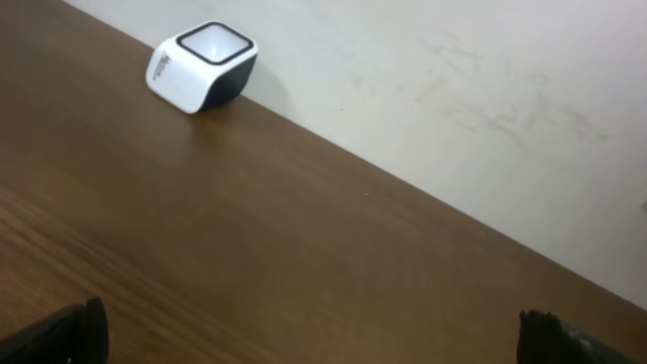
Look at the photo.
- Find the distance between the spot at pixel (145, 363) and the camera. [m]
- 0.245 m
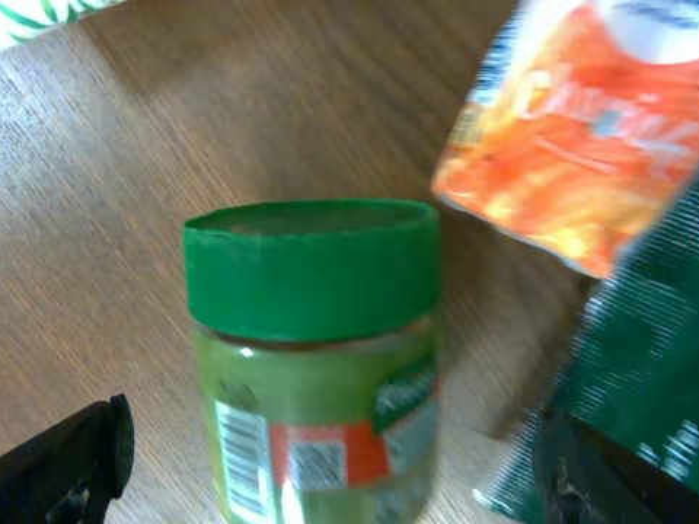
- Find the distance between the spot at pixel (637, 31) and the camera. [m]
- 0.107 m
